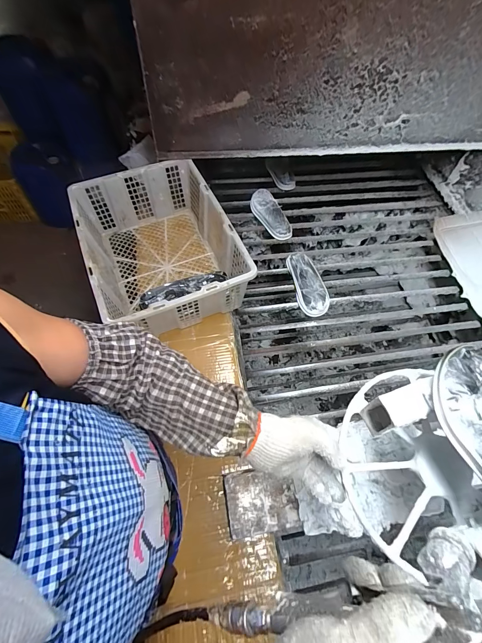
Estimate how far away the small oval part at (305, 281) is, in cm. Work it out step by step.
Edge pixels: (299, 252), (318, 318)
Actual size ~ 20.6 cm
Size in pixels = sqrt((318 - 299)**2 + (318 - 252)**2) = 69 px
Focal length ~ 310 px
Distance = focal length * actual size / size in pixels = 310 * 20.6 / 69 = 92.6 cm
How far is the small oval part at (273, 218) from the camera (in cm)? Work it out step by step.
Edge pixels: (254, 192), (288, 240)
Actual size ~ 20.4 cm
Size in pixels = sqrt((288 - 254)**2 + (240 - 192)**2) = 59 px
Distance = focal length * actual size / size in pixels = 310 * 20.4 / 59 = 107.2 cm
